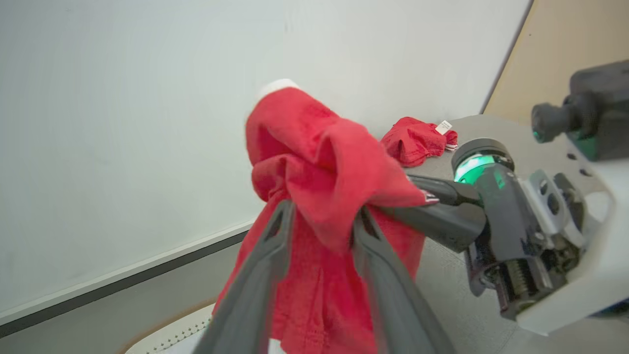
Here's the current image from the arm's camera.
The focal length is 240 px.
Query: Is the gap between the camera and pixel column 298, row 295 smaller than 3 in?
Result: no
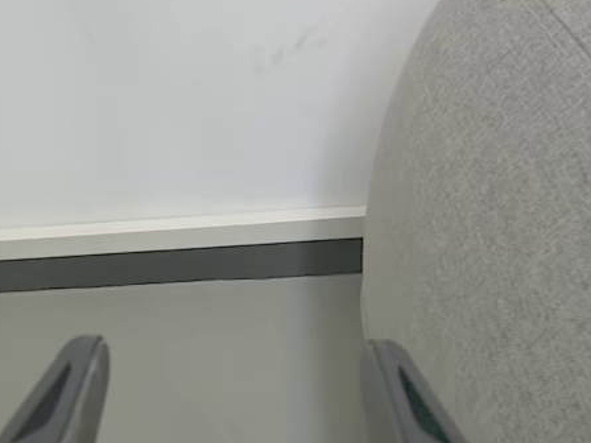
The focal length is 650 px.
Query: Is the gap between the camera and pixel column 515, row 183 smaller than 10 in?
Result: yes
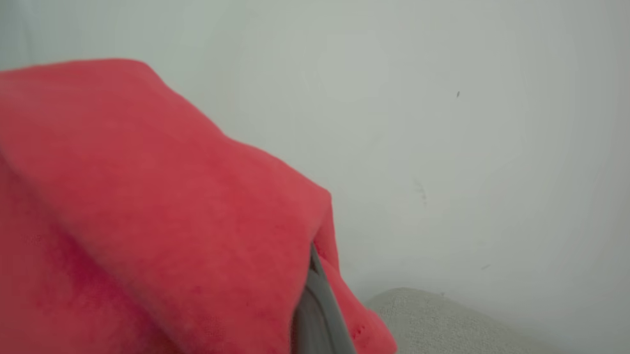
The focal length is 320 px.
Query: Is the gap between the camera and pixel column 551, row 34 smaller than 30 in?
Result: yes
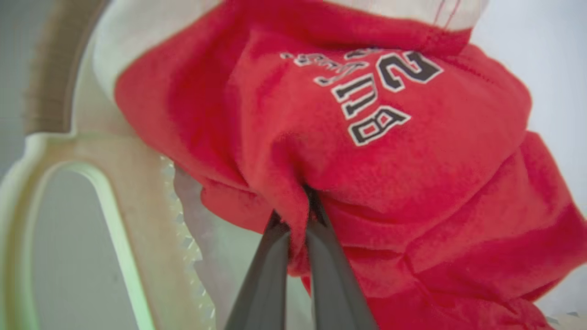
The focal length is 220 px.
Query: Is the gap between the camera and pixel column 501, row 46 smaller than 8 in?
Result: yes
